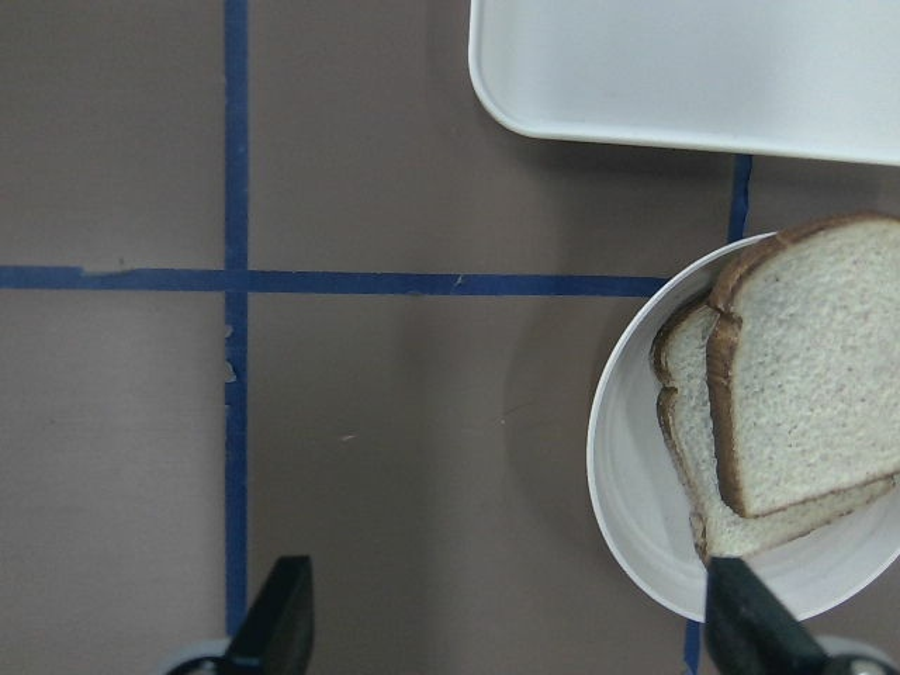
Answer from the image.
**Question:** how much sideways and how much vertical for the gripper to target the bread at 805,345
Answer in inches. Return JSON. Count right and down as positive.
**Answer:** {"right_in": 5.1, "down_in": -1.7}

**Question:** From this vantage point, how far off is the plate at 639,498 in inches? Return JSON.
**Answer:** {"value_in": 11.8}

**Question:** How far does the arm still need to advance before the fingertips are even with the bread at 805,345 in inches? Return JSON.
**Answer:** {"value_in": 4.3}

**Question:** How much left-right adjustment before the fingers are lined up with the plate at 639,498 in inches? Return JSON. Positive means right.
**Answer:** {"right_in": 2.9}

